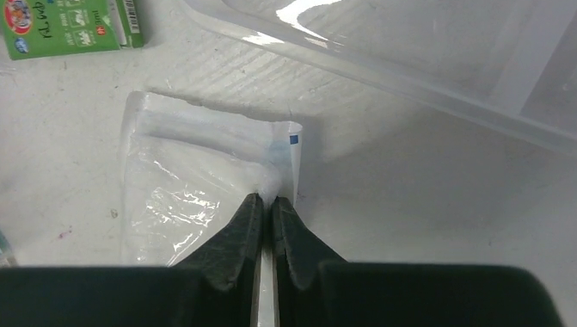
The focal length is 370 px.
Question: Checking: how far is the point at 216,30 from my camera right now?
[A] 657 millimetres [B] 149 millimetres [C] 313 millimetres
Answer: B

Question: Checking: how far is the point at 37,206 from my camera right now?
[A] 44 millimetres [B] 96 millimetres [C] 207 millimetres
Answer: C

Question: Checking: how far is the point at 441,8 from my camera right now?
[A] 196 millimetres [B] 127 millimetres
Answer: B

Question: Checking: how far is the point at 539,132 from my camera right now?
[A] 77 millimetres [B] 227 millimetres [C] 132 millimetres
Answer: C

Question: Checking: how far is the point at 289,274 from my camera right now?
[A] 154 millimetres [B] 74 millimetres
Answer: B

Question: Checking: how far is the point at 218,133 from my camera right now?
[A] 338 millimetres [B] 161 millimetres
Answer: B

